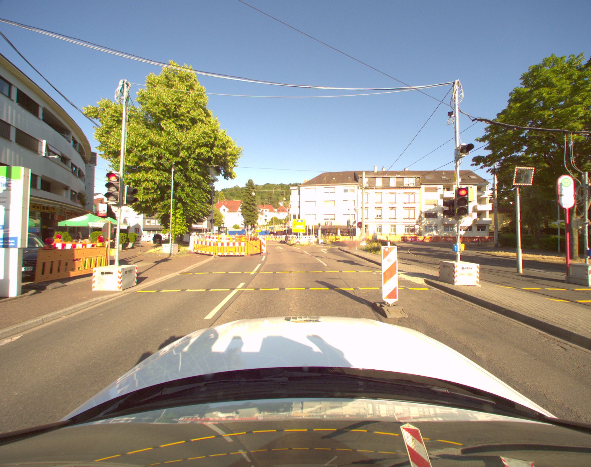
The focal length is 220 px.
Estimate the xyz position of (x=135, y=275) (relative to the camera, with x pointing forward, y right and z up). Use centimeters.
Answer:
(678, -503, -132)

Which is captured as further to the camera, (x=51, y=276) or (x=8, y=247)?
(x=51, y=276)

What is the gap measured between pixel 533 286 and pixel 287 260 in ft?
32.5

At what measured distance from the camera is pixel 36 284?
6151mm

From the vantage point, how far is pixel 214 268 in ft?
33.2

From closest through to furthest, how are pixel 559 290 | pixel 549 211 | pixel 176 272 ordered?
pixel 559 290 → pixel 176 272 → pixel 549 211

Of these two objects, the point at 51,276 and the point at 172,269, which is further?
the point at 172,269

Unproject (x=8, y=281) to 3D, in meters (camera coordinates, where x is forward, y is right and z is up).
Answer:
(5.23, -6.89, -1.16)

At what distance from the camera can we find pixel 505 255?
1576 cm

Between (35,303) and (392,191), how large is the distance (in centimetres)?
5048

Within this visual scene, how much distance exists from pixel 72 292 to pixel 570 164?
22.2 m

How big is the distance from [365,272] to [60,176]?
2684cm

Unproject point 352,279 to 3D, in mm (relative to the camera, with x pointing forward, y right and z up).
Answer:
(7336, 1741, -1544)

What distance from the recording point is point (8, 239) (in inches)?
204

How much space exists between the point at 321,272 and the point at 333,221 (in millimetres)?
40487

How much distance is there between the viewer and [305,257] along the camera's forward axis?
14188 mm

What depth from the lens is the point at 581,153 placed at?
11.7 metres

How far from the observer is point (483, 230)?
47.1 m

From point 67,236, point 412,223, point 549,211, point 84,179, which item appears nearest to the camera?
point 67,236

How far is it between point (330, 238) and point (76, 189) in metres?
35.5

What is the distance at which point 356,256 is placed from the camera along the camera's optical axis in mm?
15145

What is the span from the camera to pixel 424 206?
46.8m

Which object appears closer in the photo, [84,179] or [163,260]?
[163,260]
